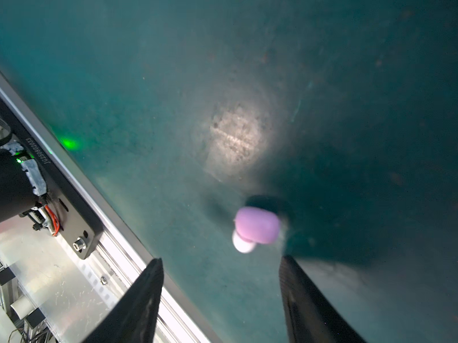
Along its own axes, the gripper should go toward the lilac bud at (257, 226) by 2.2 cm to the right and 1.6 cm up.
